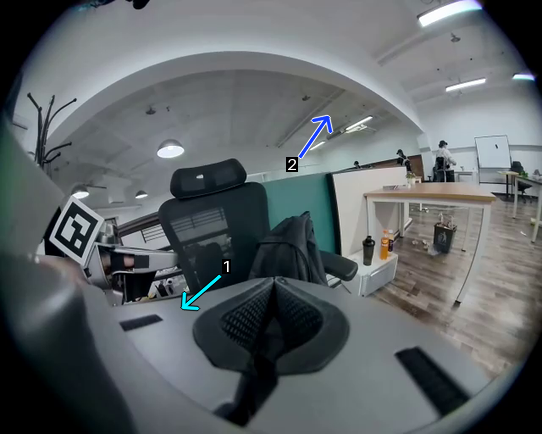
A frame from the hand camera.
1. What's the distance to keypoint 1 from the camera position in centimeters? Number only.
5.3
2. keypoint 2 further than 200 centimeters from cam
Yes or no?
Yes.
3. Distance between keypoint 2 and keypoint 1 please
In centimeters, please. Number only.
558.0
